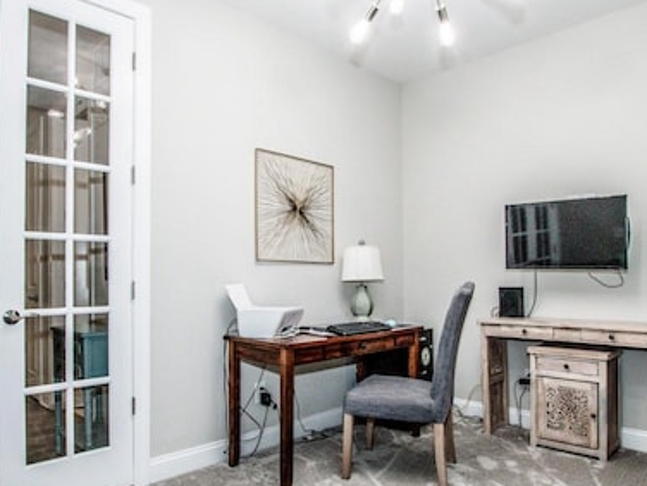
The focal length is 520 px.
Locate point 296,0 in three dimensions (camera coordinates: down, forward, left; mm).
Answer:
(-1424, 3151, 162)

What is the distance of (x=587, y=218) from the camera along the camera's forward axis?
3248 millimetres

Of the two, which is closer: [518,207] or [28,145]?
[28,145]

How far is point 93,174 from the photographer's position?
2.56 m

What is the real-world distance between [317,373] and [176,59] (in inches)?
85.7

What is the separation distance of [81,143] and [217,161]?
767mm

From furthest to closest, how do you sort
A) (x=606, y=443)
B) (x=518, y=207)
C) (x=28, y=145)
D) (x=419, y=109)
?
(x=419, y=109), (x=518, y=207), (x=606, y=443), (x=28, y=145)

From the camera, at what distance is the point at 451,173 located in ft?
13.5

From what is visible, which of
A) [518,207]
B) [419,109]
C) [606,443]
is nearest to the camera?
[606,443]

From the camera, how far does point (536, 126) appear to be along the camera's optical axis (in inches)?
145

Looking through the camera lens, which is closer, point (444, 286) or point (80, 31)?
point (80, 31)

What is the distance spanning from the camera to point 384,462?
9.55 feet

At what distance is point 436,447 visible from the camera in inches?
101

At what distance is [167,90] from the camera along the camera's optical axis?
9.35ft

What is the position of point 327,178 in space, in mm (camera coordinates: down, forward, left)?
(-454, 3744, -27)

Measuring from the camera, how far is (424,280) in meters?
4.22

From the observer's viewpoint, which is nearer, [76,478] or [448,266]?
[76,478]

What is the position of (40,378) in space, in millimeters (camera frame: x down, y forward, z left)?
(621, 2326, 1298)

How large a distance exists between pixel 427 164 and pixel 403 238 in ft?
2.07

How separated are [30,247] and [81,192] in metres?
0.36

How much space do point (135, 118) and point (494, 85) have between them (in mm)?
2578

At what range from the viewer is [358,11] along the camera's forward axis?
10.7 feet

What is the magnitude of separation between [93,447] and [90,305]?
2.26 feet
